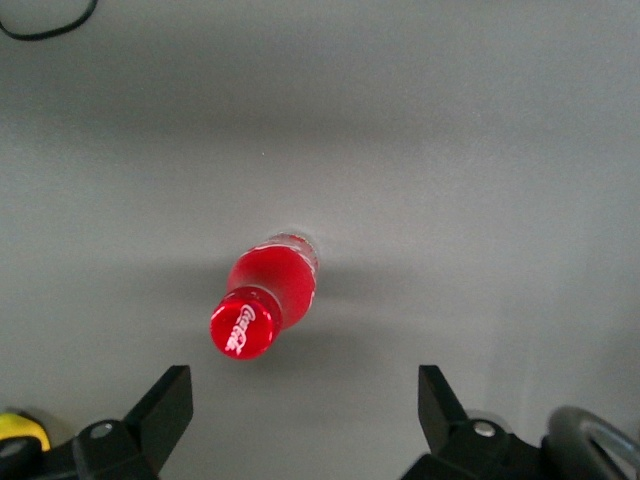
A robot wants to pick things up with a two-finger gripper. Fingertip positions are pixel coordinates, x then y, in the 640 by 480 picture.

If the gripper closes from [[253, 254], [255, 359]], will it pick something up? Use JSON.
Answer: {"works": true}

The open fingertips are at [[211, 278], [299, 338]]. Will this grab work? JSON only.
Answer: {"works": true}

